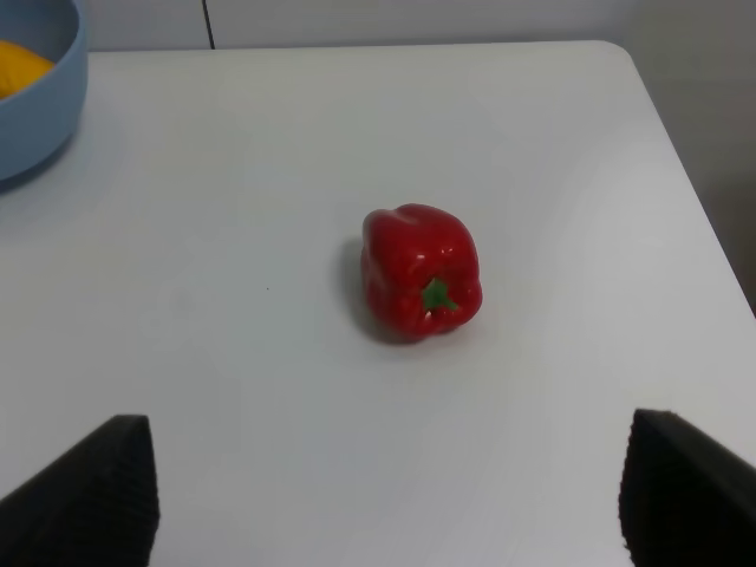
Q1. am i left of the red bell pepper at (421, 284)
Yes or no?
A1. Yes.

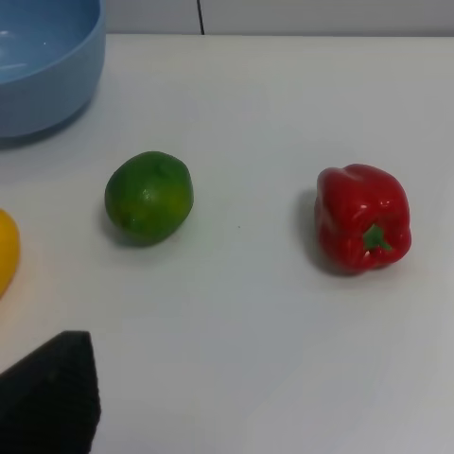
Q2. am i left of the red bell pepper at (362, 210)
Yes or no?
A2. Yes.

